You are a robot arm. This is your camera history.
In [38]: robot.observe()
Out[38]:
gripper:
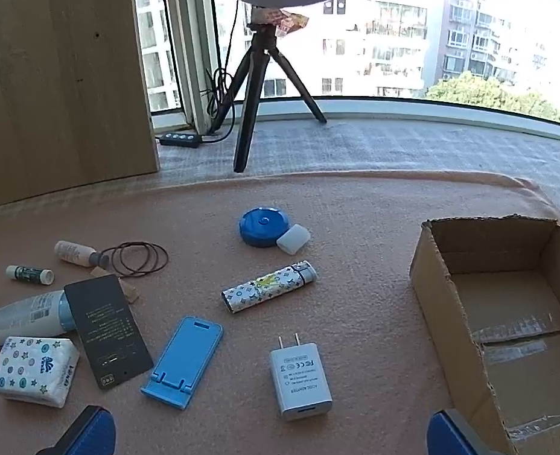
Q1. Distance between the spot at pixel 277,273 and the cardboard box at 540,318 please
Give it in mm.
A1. 252mm

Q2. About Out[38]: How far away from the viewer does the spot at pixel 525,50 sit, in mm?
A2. 556mm

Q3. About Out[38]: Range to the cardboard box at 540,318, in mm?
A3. 278mm

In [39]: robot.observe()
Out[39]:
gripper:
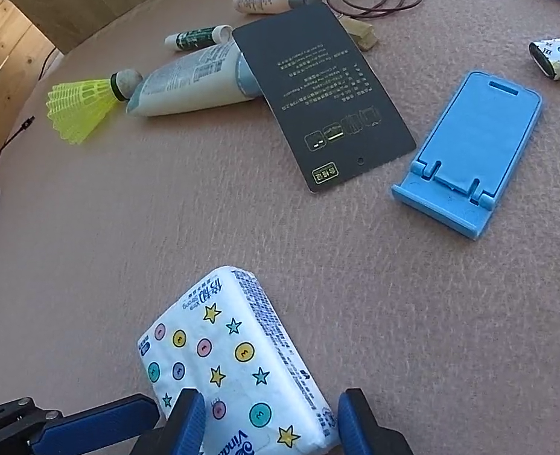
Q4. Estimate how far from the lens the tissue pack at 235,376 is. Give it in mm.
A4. 113mm

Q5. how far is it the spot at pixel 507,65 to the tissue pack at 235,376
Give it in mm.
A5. 178mm

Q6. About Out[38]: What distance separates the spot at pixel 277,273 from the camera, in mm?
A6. 321mm

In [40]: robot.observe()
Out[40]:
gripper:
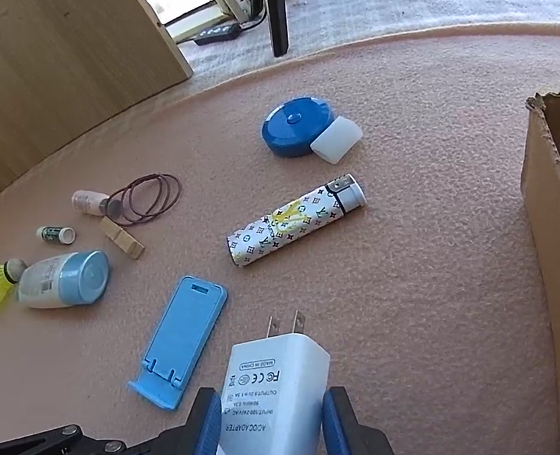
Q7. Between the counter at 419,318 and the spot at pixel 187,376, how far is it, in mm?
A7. 126mm

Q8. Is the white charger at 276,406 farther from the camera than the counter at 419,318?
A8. no

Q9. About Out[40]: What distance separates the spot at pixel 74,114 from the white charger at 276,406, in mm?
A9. 477mm

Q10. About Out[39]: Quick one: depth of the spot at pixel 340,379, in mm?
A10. 122mm

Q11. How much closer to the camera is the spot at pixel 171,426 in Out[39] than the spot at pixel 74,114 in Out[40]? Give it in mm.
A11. 348mm

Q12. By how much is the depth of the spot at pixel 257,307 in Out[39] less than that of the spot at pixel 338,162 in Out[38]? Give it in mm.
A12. 362mm

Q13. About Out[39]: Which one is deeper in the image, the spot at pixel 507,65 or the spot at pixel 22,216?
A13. the spot at pixel 22,216

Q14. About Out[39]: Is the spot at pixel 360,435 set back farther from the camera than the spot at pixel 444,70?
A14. no

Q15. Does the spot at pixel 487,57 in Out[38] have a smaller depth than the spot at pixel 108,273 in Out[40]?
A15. no

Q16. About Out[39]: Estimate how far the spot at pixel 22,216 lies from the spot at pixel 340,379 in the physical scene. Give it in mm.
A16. 371mm

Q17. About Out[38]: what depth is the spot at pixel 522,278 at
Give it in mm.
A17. 317mm

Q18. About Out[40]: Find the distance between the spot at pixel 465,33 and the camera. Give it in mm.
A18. 251mm

